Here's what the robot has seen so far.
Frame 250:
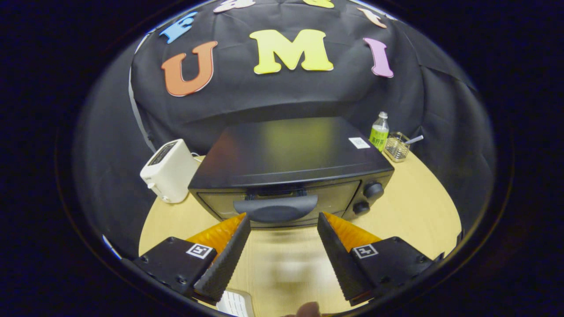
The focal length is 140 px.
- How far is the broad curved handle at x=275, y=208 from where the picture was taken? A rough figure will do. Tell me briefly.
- I'd say 15 centimeters.
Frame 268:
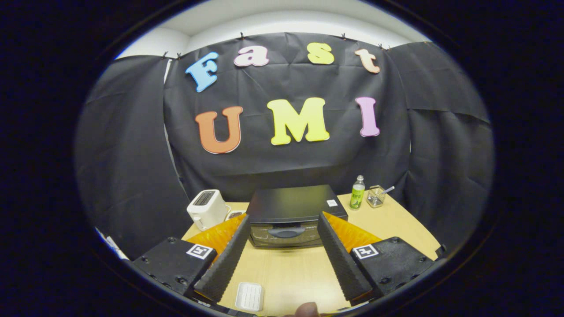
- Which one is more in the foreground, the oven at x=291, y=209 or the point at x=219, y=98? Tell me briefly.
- It's the oven at x=291, y=209.
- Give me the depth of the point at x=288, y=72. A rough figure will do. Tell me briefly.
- Roughly 70 centimeters.
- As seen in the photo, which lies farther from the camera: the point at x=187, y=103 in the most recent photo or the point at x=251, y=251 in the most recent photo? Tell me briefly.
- The point at x=187, y=103 in the most recent photo, by depth.
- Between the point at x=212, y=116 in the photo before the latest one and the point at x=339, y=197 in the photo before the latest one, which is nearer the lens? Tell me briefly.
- The point at x=339, y=197 in the photo before the latest one is closer.
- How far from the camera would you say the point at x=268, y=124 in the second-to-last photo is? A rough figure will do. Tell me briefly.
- The point at x=268, y=124 in the second-to-last photo sits about 31 centimeters away.
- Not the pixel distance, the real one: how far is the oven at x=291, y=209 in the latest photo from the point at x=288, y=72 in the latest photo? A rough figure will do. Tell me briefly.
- They're about 84 centimeters apart.
